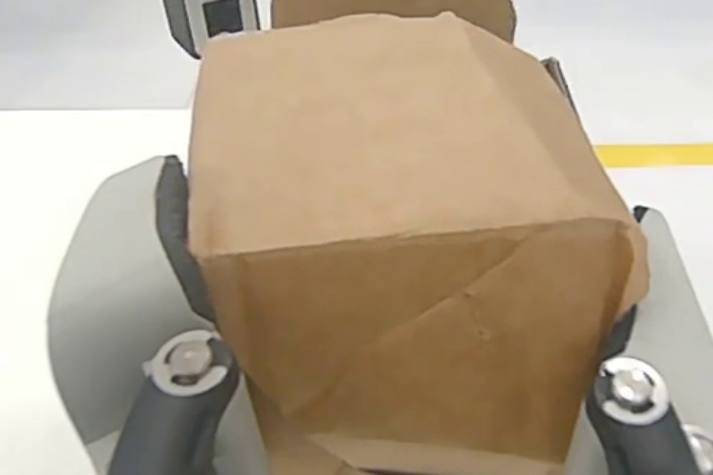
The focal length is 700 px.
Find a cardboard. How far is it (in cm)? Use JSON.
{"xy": [420, 250], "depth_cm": 9.8}
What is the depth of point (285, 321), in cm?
10.0
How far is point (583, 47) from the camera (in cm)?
223.9
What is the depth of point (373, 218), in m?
0.100
